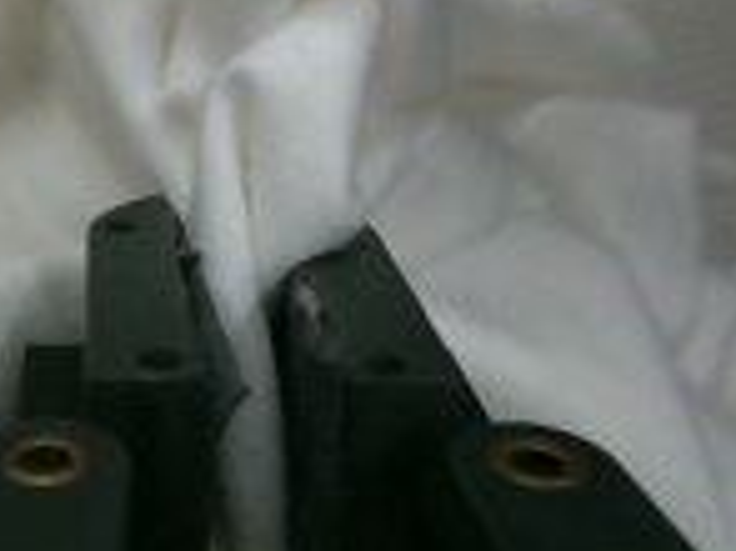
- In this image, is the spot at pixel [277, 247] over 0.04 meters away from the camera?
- Yep
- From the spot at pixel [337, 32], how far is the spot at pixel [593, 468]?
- 0.045 meters
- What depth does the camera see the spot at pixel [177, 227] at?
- 0.096 meters
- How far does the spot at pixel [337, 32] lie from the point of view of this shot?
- 0.098 meters
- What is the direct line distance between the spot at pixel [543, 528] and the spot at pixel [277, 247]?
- 0.036 meters
